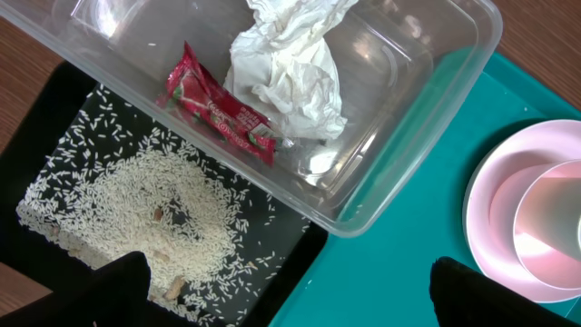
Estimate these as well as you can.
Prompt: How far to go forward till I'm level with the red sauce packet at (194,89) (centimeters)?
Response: 18.8

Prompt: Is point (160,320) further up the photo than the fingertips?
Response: no

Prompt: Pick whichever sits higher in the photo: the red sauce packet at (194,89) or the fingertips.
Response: the red sauce packet at (194,89)

